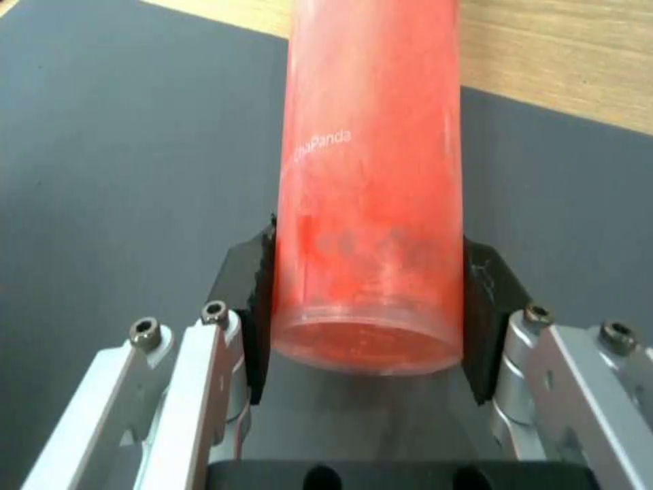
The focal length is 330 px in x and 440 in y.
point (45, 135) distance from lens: 20.5 centimetres
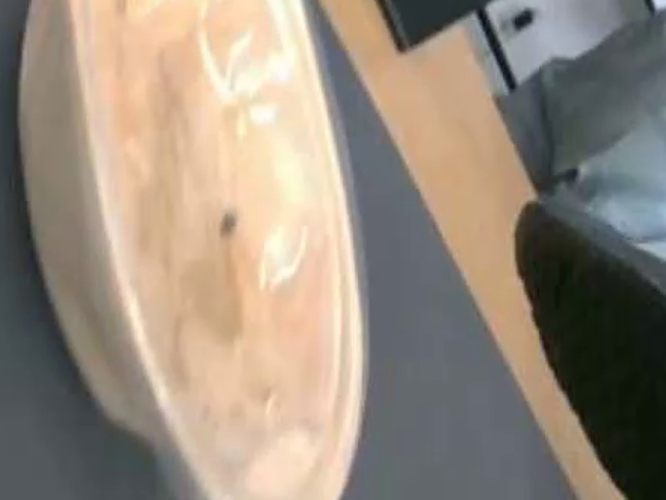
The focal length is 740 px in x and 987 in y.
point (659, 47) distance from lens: 134.6 centimetres
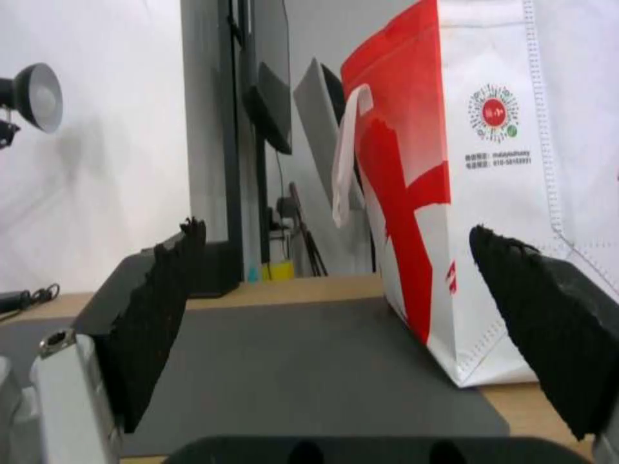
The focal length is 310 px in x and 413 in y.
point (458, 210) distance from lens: 28.4 centimetres
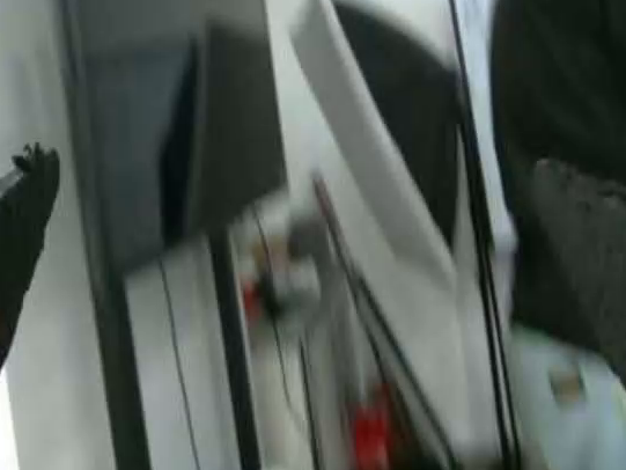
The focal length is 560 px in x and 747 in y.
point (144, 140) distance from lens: 69.8 centimetres
